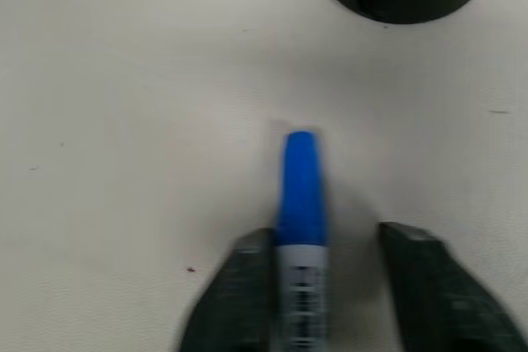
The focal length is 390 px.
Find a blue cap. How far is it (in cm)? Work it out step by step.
Location: (301, 224)
Endpoints: (282, 188), (321, 188)
Apparent size = 321 - 282 = 39 px
Actual size ≈ 1.0 cm
Distance = focal length × actual size / apparent size = 390 × 1.0 / 39 = 10.0 cm
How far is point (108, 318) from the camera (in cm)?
10.8
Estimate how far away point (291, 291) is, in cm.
9.5
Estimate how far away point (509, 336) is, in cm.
6.6
